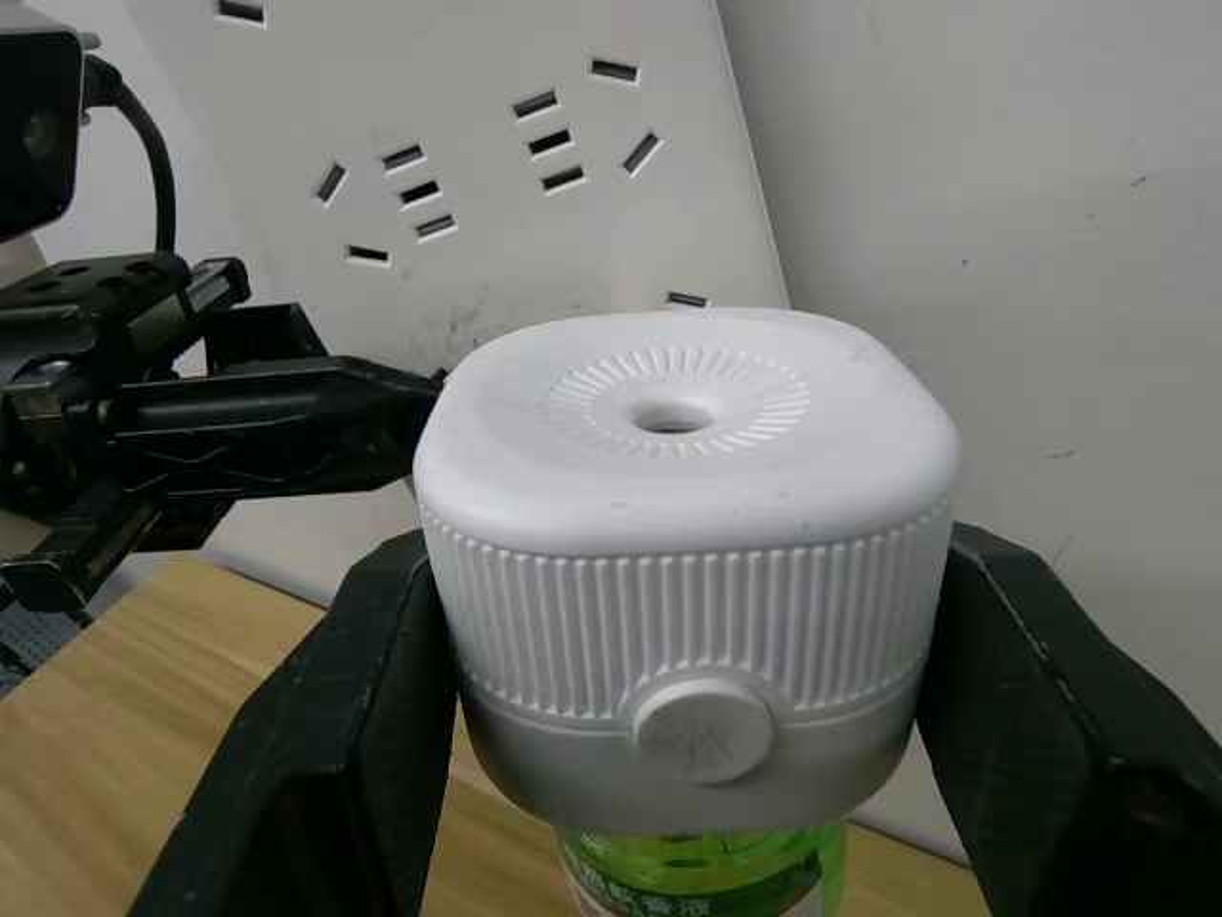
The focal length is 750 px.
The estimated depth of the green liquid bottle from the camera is 8.5 cm.
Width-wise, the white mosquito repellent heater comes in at 4.9 cm.
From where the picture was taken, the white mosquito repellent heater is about 6.4 cm away.
